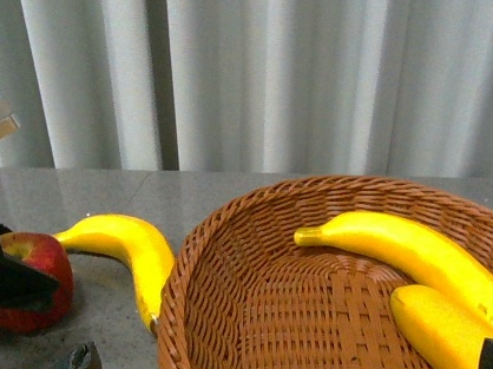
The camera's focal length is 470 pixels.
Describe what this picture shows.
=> A brown woven basket with yellow fruit inside sits on a grey surface, with a banana and a red apple to its left and a pale curtain behind.
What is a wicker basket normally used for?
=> Holding or carrying things
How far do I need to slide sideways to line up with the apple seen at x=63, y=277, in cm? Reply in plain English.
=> My estimate is 13.9 cm to the left.
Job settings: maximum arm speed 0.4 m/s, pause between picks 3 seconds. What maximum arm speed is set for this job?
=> The maximum arm speed is 0.4 m/s.
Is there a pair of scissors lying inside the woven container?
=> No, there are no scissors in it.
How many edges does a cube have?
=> Twelve edges
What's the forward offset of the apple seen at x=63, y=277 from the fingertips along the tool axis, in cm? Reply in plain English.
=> Around 21.5 cm forward.
